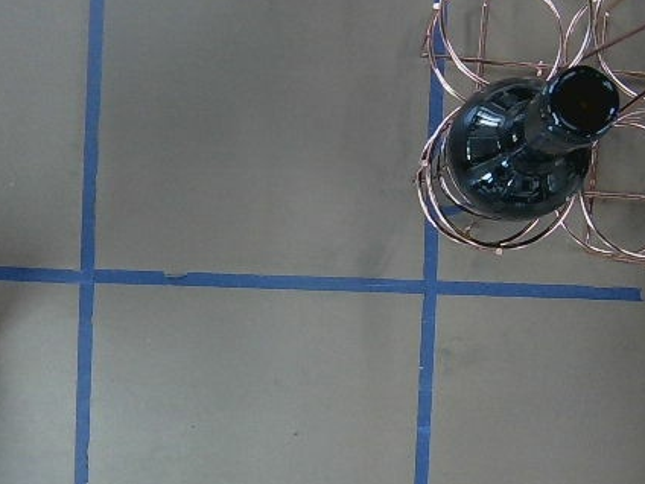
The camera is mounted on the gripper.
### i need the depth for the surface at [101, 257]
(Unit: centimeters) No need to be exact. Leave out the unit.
52

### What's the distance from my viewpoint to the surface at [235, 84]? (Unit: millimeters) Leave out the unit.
509

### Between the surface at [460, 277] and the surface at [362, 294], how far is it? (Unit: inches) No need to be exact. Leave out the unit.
3

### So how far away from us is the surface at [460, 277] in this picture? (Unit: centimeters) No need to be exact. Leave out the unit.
50

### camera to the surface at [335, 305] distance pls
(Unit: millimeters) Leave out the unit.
508

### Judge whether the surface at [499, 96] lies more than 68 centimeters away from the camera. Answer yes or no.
No

